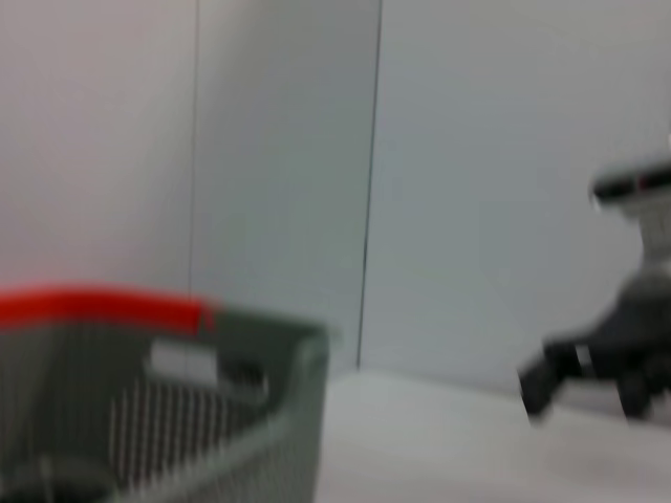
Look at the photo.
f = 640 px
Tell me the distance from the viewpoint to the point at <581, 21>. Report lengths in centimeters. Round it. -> 81 centimeters
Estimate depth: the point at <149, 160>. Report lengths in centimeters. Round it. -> 58 centimeters
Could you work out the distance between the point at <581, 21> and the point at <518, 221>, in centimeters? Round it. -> 26 centimeters
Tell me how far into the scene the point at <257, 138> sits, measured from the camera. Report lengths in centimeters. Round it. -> 70 centimeters
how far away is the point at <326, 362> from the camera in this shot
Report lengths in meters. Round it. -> 0.37 meters
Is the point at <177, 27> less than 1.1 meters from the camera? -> yep
